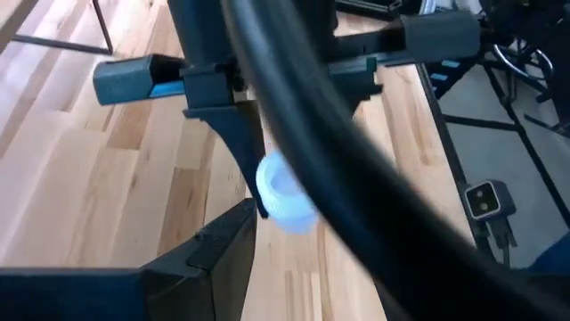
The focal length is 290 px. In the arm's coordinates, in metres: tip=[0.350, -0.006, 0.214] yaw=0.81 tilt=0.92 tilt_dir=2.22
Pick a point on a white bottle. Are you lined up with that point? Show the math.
White bottle: pixel (291, 209)
Spot straight below the gripper: (251, 295)
Error right in the image ≈ -0.004 m
Error up in the image ≈ 0.010 m
Image right, in the arm's axes = (cos(yaw), sin(yaw)) = (cos(0.81), sin(0.81)) = (0.689, 0.724)
Image up, in the arm's axes = (-sin(yaw), cos(yaw)) = (-0.724, 0.689)
Move = error right × image right + error up × image up = -0.004 × (0.689, 0.724) + 0.010 × (-0.724, 0.689) = (-0.010, 0.004) m
Target = tip + move = (0.350, -0.006) + (-0.010, 0.004) = (0.340, -0.002) m
Length of the move = √((-0.010)² + 0.004²) = 0.011 m
Lined up (within 0.02 m)? 0.011 < 0.02, so yes
